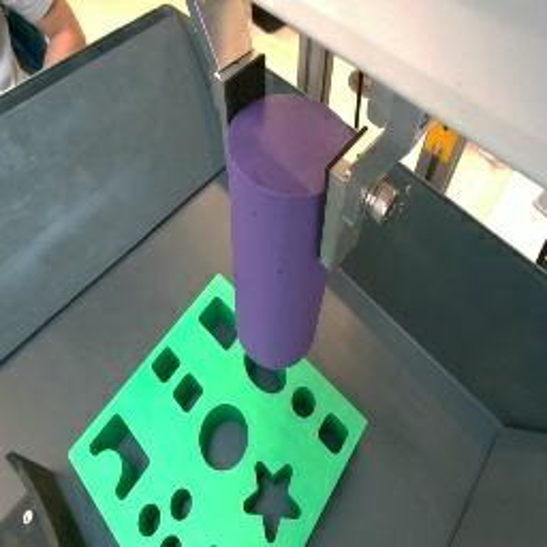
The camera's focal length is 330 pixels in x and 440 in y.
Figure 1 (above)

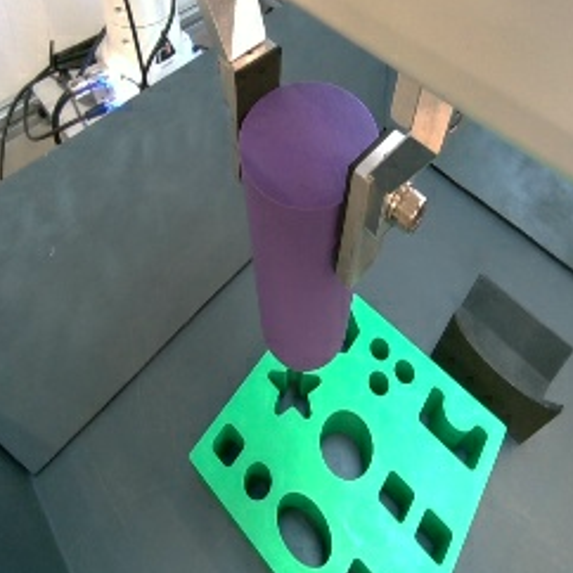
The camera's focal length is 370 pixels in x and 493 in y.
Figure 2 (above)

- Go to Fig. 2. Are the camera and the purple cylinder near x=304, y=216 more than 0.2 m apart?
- no
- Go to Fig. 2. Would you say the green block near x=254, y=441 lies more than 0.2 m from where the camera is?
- yes
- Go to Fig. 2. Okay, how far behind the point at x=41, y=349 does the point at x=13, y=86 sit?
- The gap is 0.323 m.
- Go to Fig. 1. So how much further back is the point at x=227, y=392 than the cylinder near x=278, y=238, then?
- The gap is 0.244 m.
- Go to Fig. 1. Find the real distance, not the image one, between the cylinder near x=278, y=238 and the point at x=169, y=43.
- I'd say 0.489 m.
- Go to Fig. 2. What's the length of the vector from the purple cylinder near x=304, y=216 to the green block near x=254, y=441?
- Looks like 0.280 m.
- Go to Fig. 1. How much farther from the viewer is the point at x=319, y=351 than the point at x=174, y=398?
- Around 0.074 m, I think.
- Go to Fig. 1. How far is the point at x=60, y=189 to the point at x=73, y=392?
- Approximately 0.208 m.
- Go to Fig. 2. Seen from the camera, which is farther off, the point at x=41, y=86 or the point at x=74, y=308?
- It's the point at x=41, y=86.
